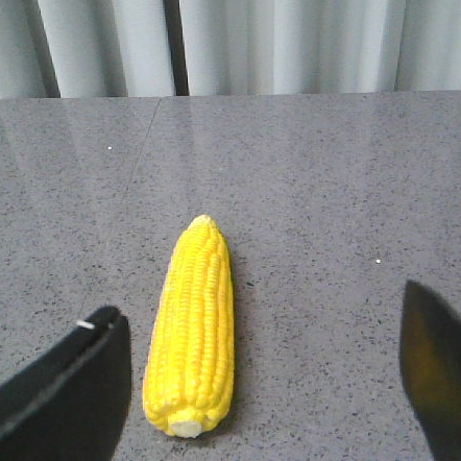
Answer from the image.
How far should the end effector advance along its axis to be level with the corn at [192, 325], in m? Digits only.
0.160
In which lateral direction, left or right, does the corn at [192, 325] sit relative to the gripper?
left
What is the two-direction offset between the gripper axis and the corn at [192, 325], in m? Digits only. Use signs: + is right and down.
[-0.043, 0.106]
